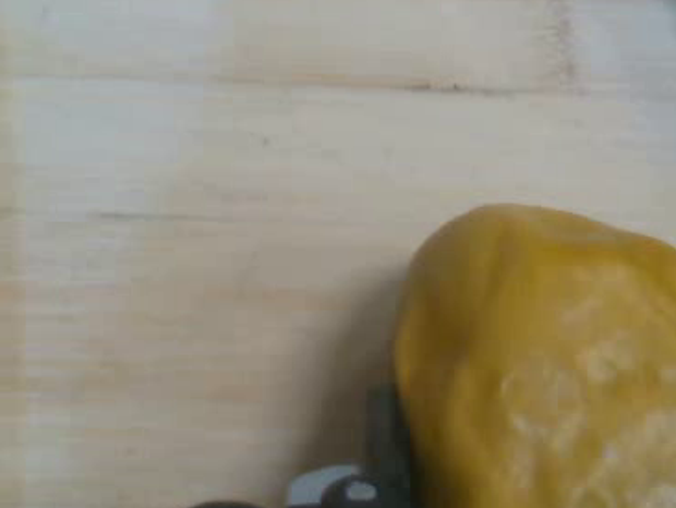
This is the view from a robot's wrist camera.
### how far between the wooden cutting board seen at 224,178 and the yellow-orange lumpy vegetable seen at 564,383
Report lengths in millimeters.
About 101 mm

### From where the camera sits, does the yellow-orange lumpy vegetable seen at 564,383 lie nearer than the wooden cutting board seen at 224,178?
Yep

### Let me check the distance from the point at 638,50 to the point at 21,174. Report lengths in millimeters.
About 137 mm

### Is the point at 204,385 or is the point at 540,357 the farther one from the camera?
The point at 204,385

### Can you tell if the point at 423,37 is more than 200 mm away from the camera?
Yep

### How far does the point at 638,50 lie from the point of view of this shot, in millimeters?
About 251 mm

### distance from the point at 204,385 to the point at 538,189, in millimeters?
About 82 mm

